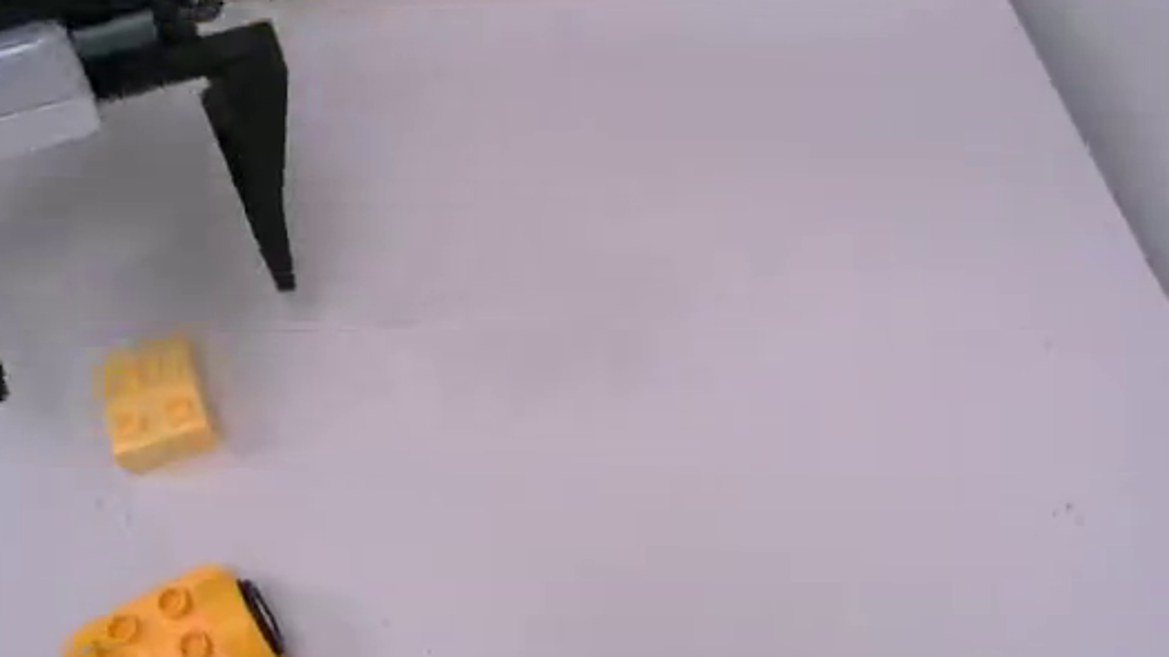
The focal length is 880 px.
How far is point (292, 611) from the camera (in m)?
0.292
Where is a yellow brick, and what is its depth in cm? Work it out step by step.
Pixel: (159, 417)
Edges: (105, 418), (202, 390)
Size in the image = sqrt((202 - 105)**2 + (418 - 390)**2) = 101 px
Physical size ~ 3.3 cm
Depth = focal length * physical size / size in the image = 880 * 3.3 / 101 = 28.8 cm
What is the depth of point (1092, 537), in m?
0.328
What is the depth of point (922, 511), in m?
0.326
